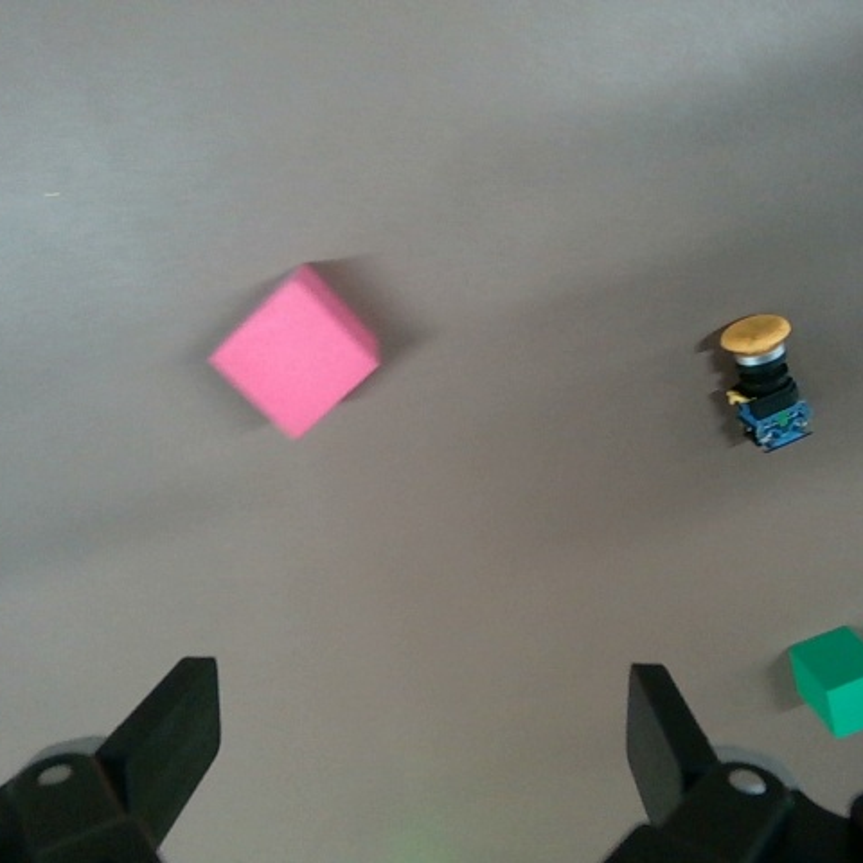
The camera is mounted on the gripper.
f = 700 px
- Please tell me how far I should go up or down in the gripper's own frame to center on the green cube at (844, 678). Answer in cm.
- Down by 13.8 cm
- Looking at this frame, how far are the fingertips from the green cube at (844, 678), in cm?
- Approx. 44.7 cm
